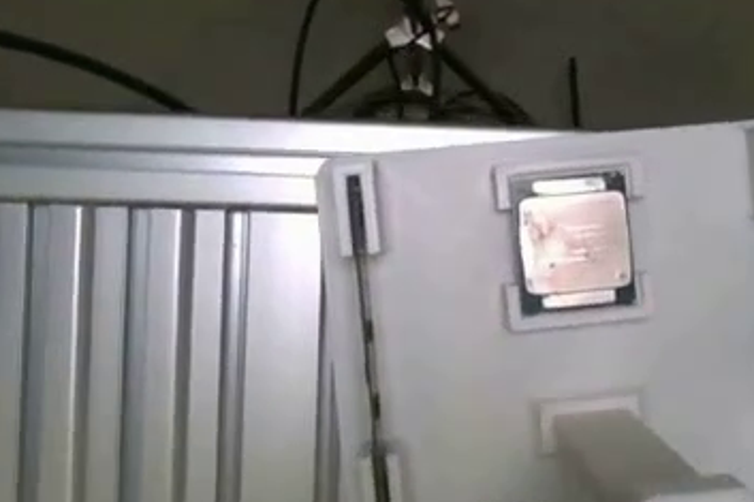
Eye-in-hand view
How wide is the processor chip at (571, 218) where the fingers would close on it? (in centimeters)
My estimate is 4.3 centimeters.
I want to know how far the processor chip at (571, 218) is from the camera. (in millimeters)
The camera is 325 millimeters from the processor chip at (571, 218).
